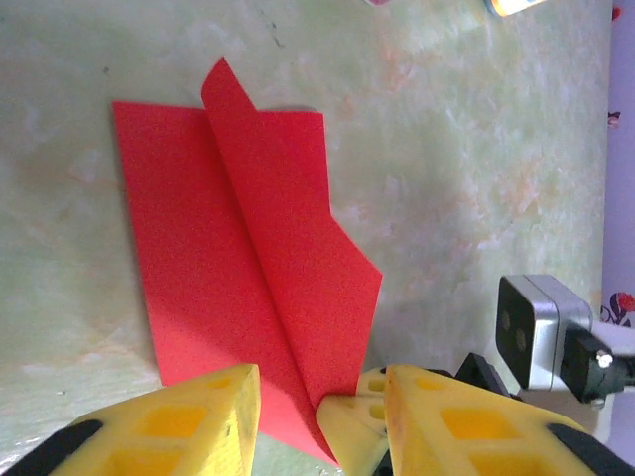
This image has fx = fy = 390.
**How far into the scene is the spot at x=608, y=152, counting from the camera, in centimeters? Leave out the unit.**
62.5

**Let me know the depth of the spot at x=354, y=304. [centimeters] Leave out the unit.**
16.0

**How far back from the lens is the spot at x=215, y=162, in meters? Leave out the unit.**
0.158

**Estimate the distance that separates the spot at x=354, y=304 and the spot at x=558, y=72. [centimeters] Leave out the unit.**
43.4

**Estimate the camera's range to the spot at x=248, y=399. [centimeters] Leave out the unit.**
8.6

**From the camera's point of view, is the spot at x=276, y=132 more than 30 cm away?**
No.

